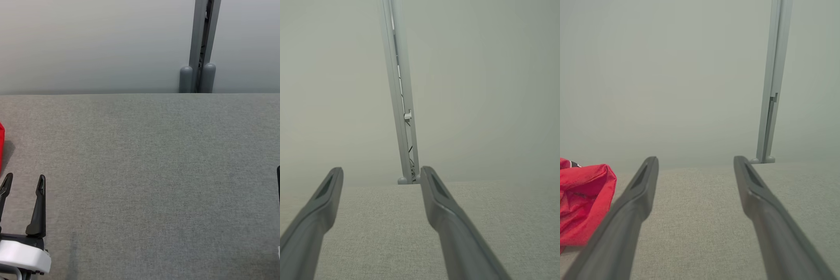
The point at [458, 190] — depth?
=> 41.1 centimeters.
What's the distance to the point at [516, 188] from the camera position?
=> 40.4 centimeters.
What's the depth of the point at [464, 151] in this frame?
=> 72.0 centimeters.
